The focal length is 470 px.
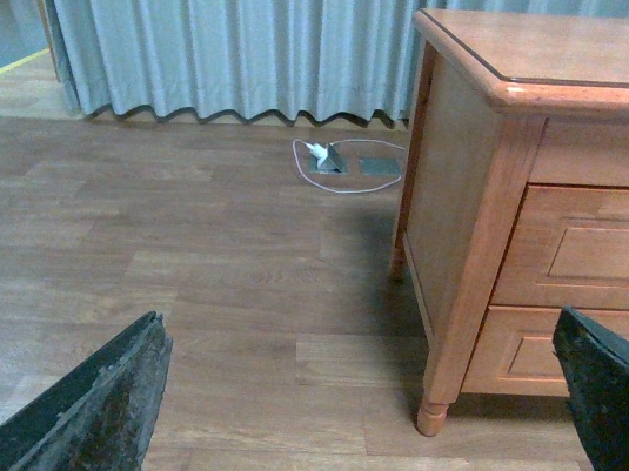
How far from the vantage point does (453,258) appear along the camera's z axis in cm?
52.0

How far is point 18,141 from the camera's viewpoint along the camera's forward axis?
1502 mm

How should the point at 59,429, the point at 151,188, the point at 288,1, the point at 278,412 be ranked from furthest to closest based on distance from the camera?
the point at 288,1 > the point at 151,188 > the point at 278,412 > the point at 59,429

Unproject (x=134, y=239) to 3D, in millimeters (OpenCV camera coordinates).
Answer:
(-412, 8, 1070)

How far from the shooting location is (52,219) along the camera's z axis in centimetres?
112.4

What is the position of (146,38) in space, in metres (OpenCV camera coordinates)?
(-0.546, -0.642, 1.512)

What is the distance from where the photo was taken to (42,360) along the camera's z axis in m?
0.779

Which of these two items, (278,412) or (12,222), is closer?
(278,412)

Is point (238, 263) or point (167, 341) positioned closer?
point (167, 341)

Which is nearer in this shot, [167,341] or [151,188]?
[167,341]

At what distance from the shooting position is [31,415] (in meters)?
0.067

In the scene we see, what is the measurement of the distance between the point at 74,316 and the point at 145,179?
54.3 cm

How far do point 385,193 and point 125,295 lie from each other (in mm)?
728

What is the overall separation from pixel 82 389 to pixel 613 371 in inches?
3.50

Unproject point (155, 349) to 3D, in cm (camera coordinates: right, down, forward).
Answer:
(-3.2, 2.3, 9.4)

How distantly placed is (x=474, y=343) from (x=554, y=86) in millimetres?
304

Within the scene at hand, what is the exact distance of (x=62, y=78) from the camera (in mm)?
1591

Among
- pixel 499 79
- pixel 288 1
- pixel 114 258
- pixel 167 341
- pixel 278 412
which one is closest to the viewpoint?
pixel 167 341

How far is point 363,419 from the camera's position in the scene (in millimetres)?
699

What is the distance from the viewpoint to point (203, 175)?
4.424 ft

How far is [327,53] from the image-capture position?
157.4 cm

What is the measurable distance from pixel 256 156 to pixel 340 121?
0.445m

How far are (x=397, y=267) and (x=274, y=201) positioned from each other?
1.368 feet
